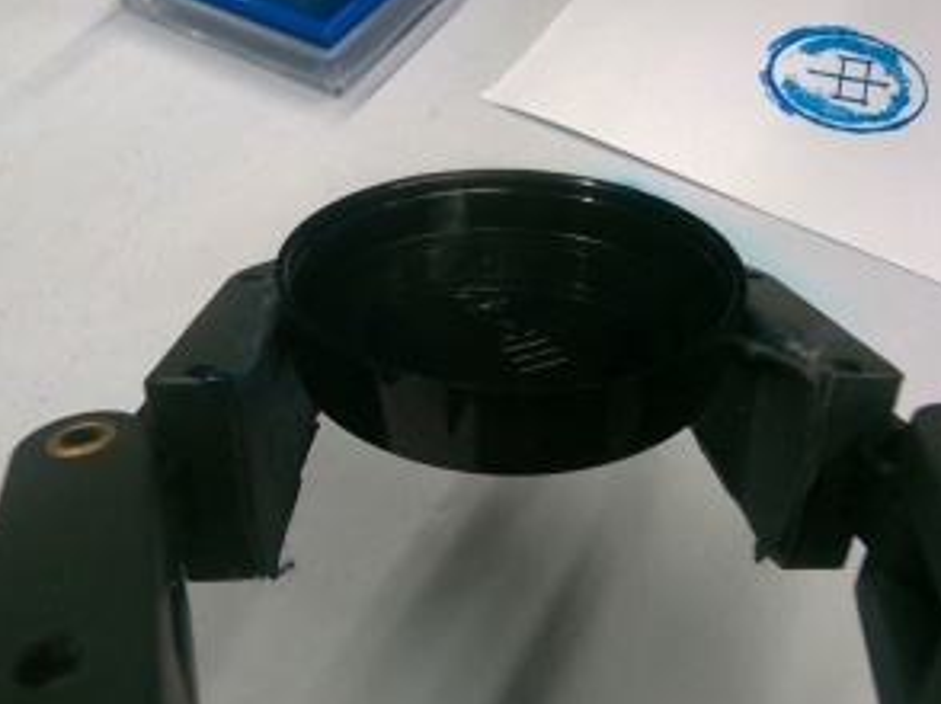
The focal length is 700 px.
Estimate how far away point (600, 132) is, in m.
0.177
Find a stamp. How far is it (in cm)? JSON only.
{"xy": [843, 81], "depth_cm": 18.2}
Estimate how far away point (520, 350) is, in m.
0.085
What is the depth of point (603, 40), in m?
0.196
